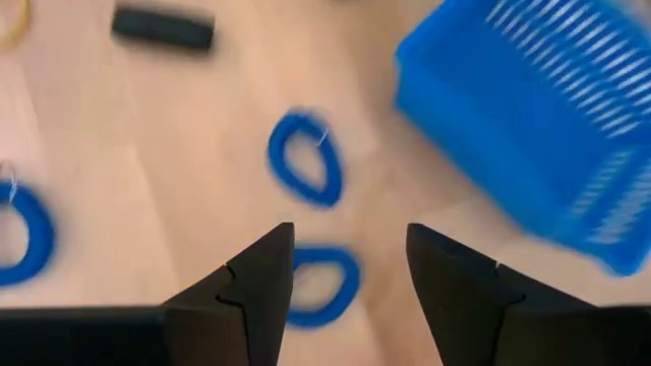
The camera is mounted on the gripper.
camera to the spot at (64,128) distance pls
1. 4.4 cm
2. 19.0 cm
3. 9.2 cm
2
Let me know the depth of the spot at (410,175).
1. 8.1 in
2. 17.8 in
1
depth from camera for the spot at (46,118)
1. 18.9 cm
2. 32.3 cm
1
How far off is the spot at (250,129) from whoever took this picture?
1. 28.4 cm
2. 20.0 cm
2
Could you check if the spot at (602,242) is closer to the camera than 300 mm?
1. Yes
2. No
1
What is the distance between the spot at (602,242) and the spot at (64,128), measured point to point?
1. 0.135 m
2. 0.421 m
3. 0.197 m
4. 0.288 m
4
